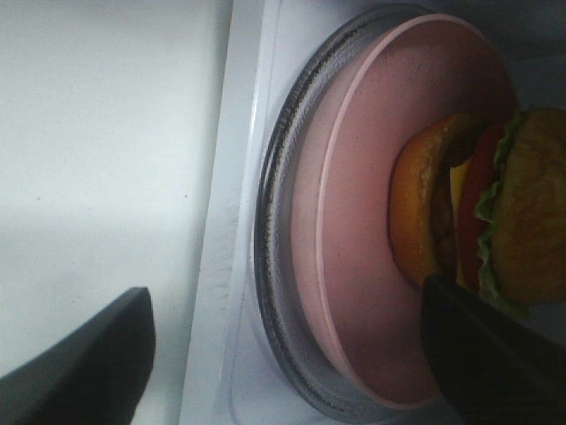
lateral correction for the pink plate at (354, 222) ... Right: 3.8 centimetres
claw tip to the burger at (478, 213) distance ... 11.2 centimetres
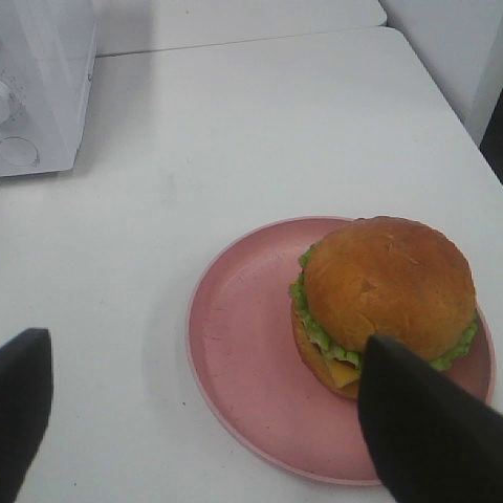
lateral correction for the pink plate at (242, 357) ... Right: 2.8 centimetres
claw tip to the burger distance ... 20.9 centimetres
